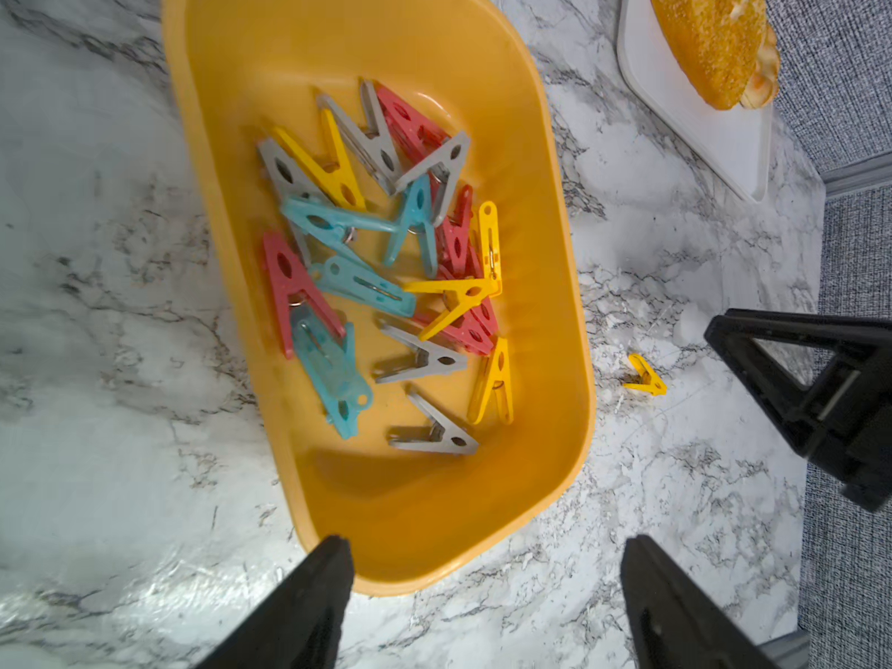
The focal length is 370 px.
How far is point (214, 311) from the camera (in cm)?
17.0
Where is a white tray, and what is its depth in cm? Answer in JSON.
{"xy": [727, 137], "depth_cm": 44.2}
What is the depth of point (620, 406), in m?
0.33
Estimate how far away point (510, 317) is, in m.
0.25
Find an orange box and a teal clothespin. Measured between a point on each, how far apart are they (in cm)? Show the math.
Orange box: pixel (422, 509), depth ≈ 20.2 cm
Teal clothespin: pixel (329, 360), depth ≈ 18.2 cm
Offset in the image plane ≈ 8.7 cm
Depth offset = 20.2 − 18.2 = 2.0 cm
Distance = √(offset in the image plane² + depth offset²) = √(8.7² + 2.0²) = 8.9 cm
